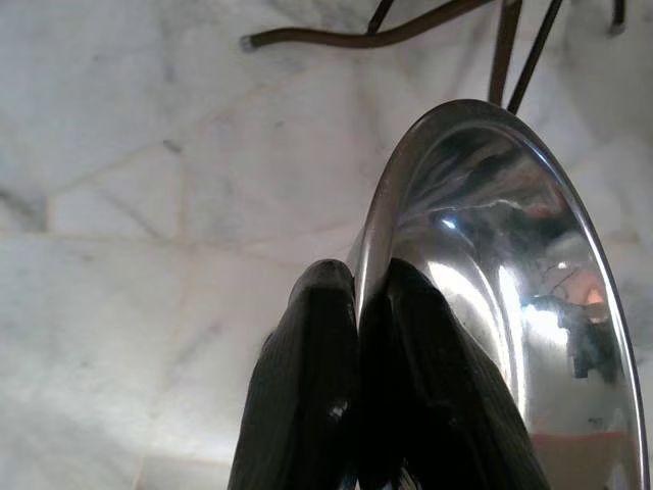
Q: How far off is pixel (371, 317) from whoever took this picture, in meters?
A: It's roughly 0.079 meters from the lens.
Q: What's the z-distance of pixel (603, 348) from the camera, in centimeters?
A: 19.5 centimeters or so.
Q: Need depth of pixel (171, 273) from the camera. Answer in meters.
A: I'd estimate 0.661 meters.
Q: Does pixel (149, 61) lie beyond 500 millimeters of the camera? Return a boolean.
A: true
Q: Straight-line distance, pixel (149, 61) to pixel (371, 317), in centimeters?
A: Estimated: 86.7 centimeters.
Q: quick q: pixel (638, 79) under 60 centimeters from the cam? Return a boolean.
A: false
